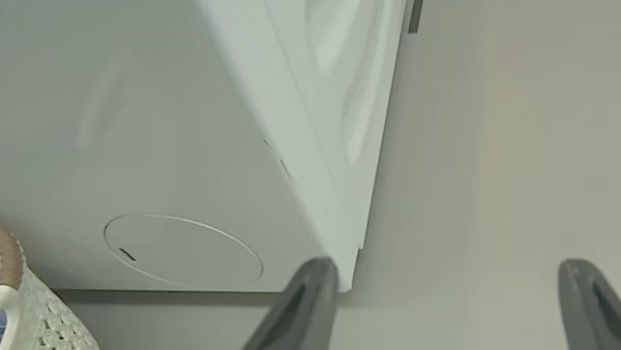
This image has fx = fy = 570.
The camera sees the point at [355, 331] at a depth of 45.5 centimetres.
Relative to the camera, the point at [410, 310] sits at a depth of 45.4 centimetres.
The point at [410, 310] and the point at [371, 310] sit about 3.3 centimetres from each other.
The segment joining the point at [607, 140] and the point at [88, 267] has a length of 47.1 centimetres.
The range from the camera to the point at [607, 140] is 52.0 centimetres.
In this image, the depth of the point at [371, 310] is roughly 46.4 centimetres.
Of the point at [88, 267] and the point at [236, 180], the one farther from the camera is the point at [88, 267].
